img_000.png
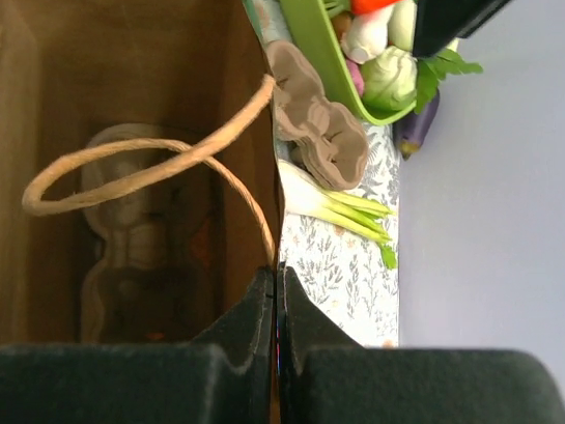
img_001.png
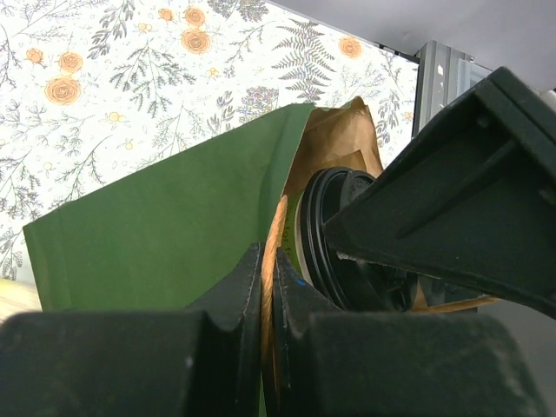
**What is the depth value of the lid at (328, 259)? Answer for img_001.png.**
roughly 15.7cm

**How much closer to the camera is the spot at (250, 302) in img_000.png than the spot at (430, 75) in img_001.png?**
46.0cm

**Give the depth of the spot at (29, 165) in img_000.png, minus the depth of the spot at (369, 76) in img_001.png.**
-32.3cm

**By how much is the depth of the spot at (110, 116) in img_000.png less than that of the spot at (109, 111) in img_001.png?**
12.8cm

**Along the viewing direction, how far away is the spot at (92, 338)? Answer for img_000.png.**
roughly 26.6cm

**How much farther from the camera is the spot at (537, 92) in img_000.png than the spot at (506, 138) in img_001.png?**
54.5cm

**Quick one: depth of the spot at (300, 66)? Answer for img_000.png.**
roughly 51.0cm

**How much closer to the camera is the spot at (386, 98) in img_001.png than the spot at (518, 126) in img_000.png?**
13.6cm

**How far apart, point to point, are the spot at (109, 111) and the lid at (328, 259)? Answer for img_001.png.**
roughly 37.0cm

